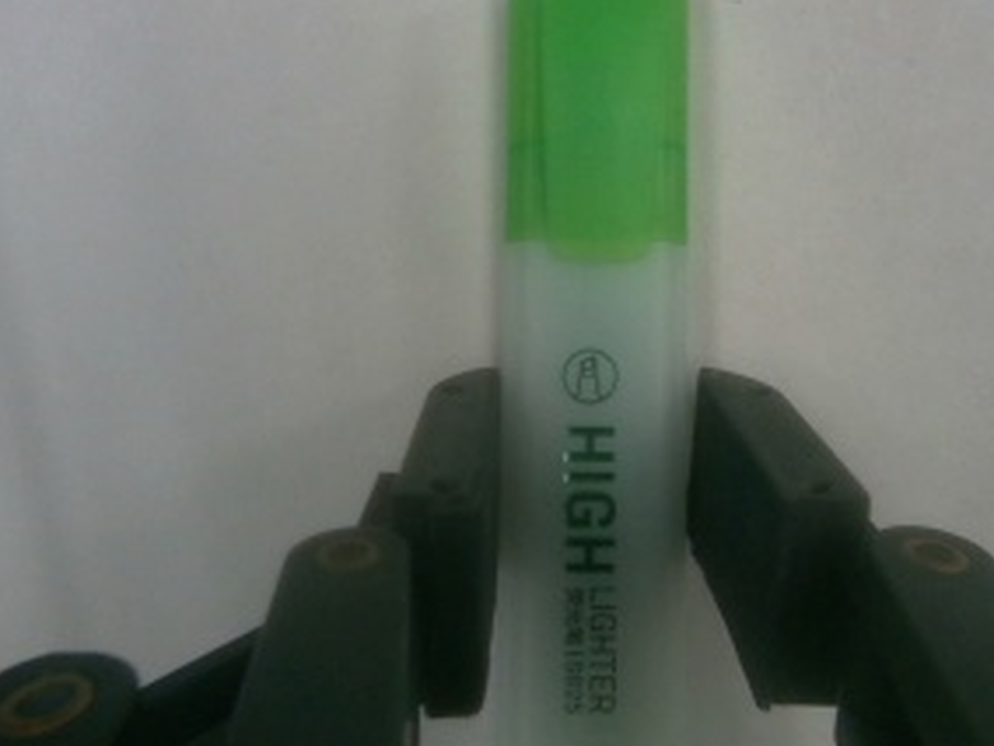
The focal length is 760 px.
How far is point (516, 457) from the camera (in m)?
0.086
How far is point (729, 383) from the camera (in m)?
0.089
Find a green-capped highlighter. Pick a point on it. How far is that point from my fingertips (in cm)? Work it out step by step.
Where the fingertips would meet: pixel (591, 422), depth ~ 11.2 cm
Green-capped highlighter: pixel (596, 369), depth ~ 8.3 cm
Ahead = object depth - fingertip depth = 8.3 - 11.2 = -2.9 cm
Right of the fingertips ~ -0.2 cm
Down from the fingertips ~ -0.7 cm
Distance = sqrt(ahead**2 + right**2 + down**2) = sqrt((-2.9)**2 + (-0.2)**2 + (-0.7)**2) = 3.0 cm
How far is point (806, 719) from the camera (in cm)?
11.5
